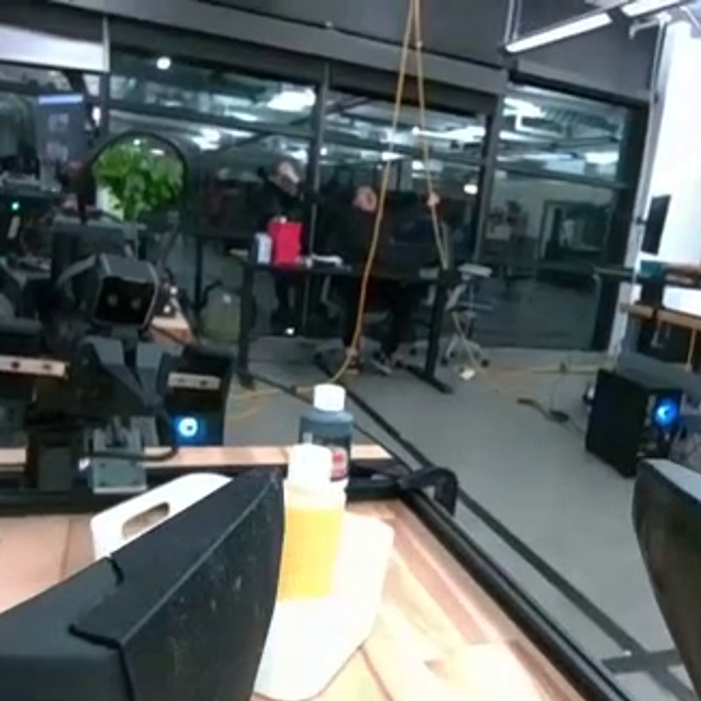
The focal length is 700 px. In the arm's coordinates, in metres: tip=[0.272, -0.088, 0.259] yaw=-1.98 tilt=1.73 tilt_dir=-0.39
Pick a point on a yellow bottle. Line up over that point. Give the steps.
Yellow bottle: at (315, 497)
Going straight down, the gripper lands: below the image
Error right in the image ≈ -0.059 m
Error up in the image ≈ 0.312 m
Image right, in the arm's axes = (cos(yaw), sin(yaw)) = (cos(-1.98), sin(-1.98)) = (-0.398, -0.917)
Image up, in the arm's axes = (-sin(yaw), cos(yaw)) = (0.917, -0.398)
Move = error right · image right + error up · image up = -0.059 · (-0.398, -0.917) + 0.312 · (0.917, -0.398) = (0.310, -0.070) m
New position = tip + move = (0.272, -0.088) + (0.310, -0.070) = (0.582, -0.158) m
Length of the move = √(0.310² + (-0.070)²) = 0.318 m
Lined up already (within 0.02 m)? 0.318 ≥ 0.02, so no
